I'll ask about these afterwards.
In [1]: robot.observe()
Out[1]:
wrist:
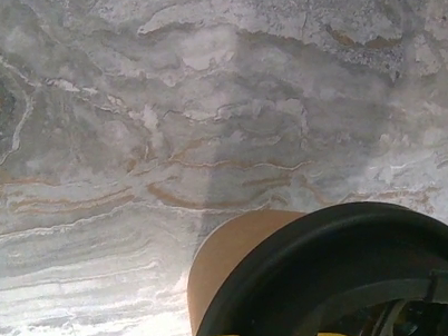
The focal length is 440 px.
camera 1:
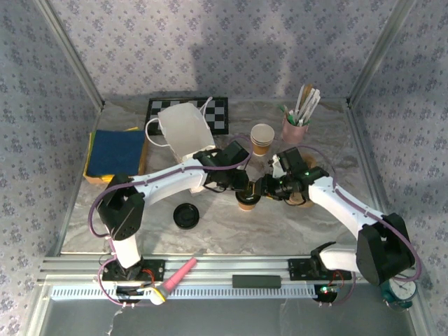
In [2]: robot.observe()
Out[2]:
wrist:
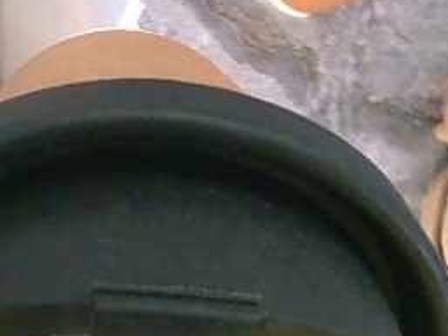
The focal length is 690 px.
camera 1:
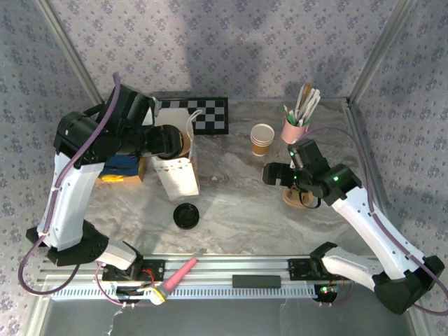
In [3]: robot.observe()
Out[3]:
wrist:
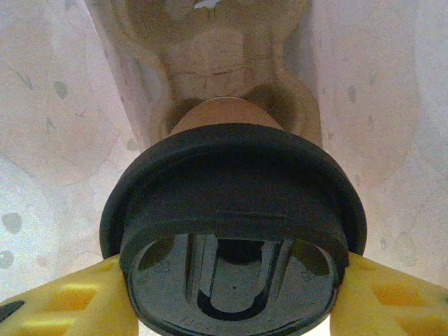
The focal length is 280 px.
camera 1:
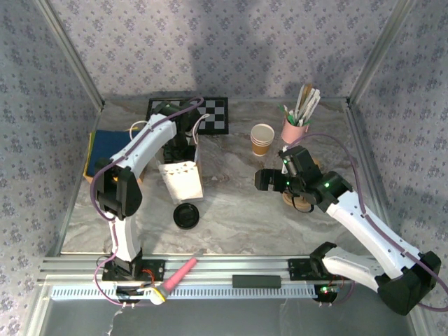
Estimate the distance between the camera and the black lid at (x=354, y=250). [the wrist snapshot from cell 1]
3.8 inches

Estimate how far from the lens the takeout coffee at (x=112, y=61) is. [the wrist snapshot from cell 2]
4.8 inches

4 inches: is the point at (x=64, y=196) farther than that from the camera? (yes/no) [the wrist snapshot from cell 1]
yes

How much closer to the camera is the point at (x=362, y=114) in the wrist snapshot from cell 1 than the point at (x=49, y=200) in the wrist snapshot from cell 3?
1.3 inches

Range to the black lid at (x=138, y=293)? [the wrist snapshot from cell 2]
2.5 inches

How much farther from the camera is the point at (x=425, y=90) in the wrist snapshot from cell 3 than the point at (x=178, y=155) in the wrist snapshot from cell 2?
4.6 inches

